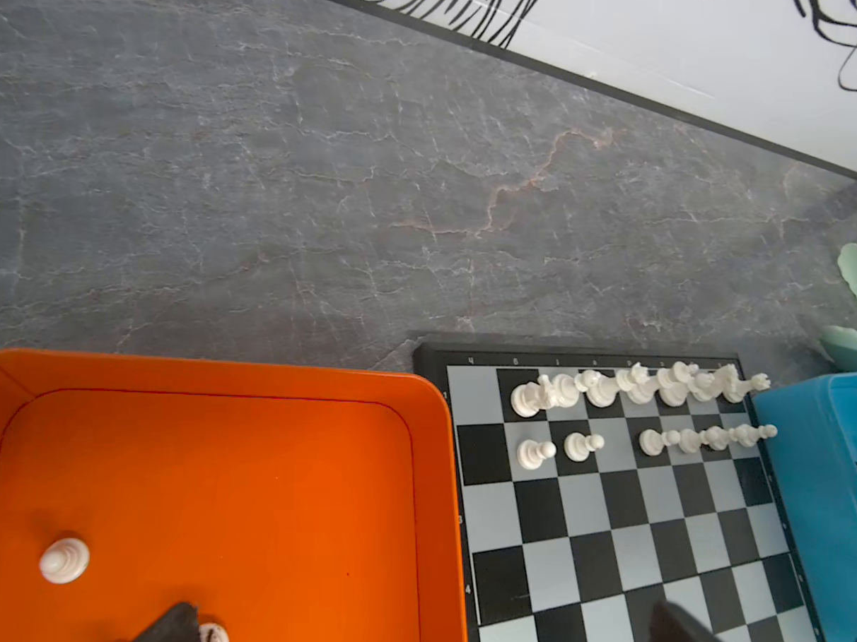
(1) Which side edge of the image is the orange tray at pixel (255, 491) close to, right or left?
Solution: left
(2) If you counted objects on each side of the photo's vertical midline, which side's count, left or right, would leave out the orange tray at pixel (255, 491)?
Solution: right
